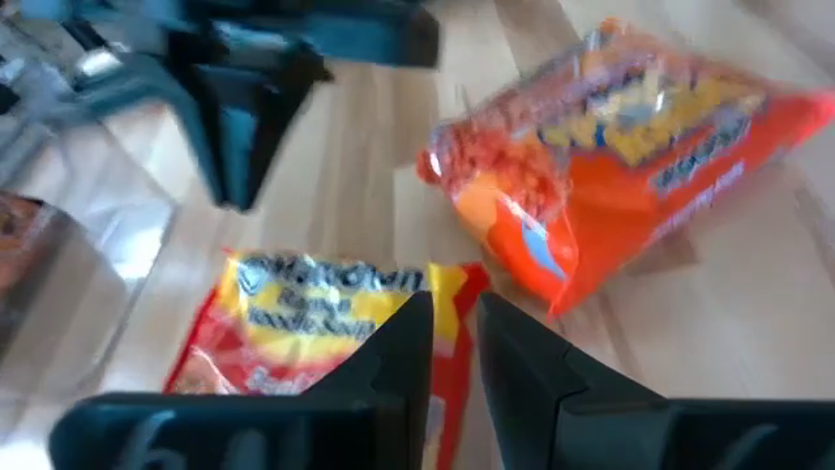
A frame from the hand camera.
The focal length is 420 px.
What's the approach-axis offset to the packet at (576,169) from the fingertips?
=> 7 cm
Which way should the end effector shift to line up with the packet at (576,169), left or right?
=> Right
in gripper-cam coordinates, is the packet at (576,169) an up move or a down move?
=> Up
